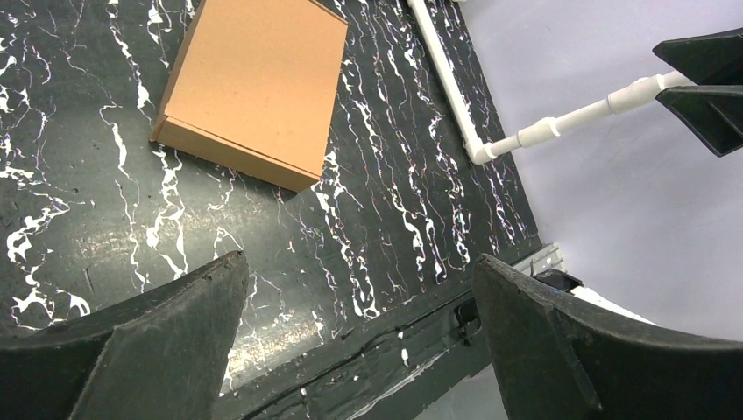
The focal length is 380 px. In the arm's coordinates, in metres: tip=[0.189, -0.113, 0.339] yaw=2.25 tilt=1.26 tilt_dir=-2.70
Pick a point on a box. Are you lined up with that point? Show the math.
Box: at (249, 98)
Going straight down, the gripper lands at: (177, 304)
Offset right in the image ≈ 0.032 m
Offset up in the image ≈ 0.230 m
Image right, in the arm's axes = (cos(yaw), sin(yaw)) = (cos(2.25), sin(2.25)) = (-0.628, 0.778)
Image up, in the arm's axes = (-sin(yaw), cos(yaw)) = (-0.778, -0.628)
Move = offset right * image right + offset up * image up = 0.032 * (-0.628, 0.778) + 0.230 * (-0.778, -0.628) = (-0.199, -0.120) m
New position = tip + move = (0.189, -0.113) + (-0.199, -0.120) = (-0.010, -0.233) m
Length of the move = sqrt((-0.199)^2 + (-0.120)^2) = 0.232 m
Lined up (within 0.02 m)? 0.232 >= 0.02, so no
